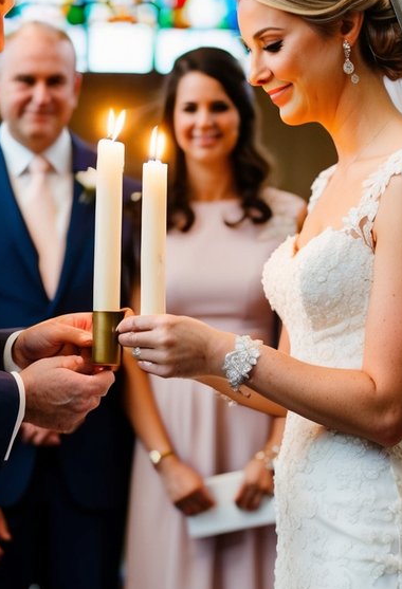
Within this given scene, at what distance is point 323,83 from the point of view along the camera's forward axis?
2832 millimetres

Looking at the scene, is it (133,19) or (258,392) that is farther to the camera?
(133,19)

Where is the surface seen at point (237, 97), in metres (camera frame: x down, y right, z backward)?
(-0.58, 0.11, -4.46)

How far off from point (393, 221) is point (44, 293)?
72.5 inches

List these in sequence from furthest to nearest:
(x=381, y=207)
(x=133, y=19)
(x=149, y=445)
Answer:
(x=133, y=19)
(x=149, y=445)
(x=381, y=207)

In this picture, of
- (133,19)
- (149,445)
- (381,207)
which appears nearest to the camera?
(381,207)

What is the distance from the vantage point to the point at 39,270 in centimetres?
437

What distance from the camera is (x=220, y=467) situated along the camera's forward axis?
436cm

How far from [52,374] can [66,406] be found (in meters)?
0.06

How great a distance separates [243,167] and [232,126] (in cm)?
14

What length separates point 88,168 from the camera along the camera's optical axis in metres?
4.57

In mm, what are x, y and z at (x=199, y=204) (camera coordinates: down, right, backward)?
(-265, -5, -4499)

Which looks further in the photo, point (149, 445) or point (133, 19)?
point (133, 19)

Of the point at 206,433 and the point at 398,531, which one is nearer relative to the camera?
the point at 398,531

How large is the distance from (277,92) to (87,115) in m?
6.13

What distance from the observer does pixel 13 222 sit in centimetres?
438

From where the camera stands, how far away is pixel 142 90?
29.7 ft

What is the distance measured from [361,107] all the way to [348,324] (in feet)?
1.35

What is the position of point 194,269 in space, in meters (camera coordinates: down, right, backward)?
(-0.07, -0.02, -4.33)

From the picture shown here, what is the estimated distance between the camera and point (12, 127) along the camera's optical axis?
4.54 m

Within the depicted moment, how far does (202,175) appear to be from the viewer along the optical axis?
450 cm

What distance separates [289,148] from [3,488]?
220 inches

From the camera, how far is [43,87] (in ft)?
14.7
